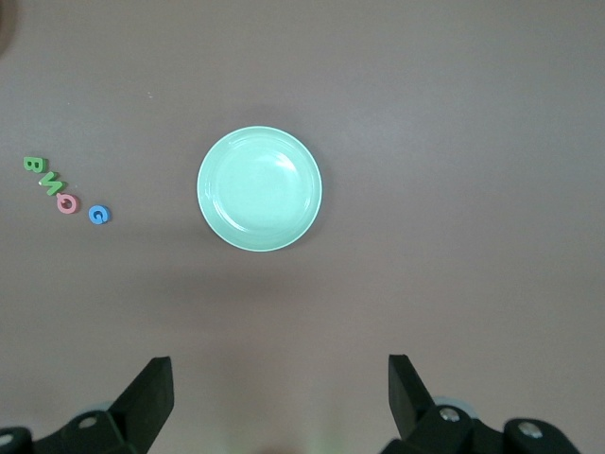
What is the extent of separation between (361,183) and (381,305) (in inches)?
8.36

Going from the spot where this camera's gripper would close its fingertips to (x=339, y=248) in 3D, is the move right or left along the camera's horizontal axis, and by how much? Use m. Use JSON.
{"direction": "right", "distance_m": 0.070}

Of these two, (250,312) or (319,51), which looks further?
(250,312)

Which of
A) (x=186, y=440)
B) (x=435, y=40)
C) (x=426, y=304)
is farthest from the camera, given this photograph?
(x=186, y=440)

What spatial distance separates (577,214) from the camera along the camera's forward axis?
0.601 meters

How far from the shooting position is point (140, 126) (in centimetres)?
59.4

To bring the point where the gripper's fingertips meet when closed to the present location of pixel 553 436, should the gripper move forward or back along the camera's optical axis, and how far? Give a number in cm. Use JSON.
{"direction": "back", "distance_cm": 7.2}

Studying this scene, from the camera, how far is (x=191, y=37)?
1.875ft

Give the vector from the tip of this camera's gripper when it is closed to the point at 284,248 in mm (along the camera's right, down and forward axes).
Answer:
(-24, -26, 456)

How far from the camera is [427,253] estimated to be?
616 mm

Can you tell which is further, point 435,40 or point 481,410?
point 481,410

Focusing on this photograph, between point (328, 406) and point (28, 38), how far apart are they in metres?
0.793

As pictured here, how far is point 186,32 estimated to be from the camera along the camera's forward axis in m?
0.571

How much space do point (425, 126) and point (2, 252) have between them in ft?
2.462

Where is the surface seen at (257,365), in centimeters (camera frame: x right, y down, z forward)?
(-8.4, 24.5, 65.2)

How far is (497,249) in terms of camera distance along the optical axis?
2.008 ft

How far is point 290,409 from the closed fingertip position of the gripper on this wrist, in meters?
0.568

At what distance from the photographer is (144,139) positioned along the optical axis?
0.597 metres

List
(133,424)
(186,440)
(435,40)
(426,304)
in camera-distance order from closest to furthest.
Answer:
(133,424), (435,40), (426,304), (186,440)

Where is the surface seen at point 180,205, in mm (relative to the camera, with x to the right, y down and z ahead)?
(-209, -38, 612)

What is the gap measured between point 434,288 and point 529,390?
10.34 inches

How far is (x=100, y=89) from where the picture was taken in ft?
1.922

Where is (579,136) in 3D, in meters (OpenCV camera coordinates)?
(0.443, -0.148, 0.582)

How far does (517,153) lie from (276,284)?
0.451m

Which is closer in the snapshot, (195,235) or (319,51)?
(319,51)

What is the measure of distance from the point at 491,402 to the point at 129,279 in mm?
680

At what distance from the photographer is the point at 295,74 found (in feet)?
1.894
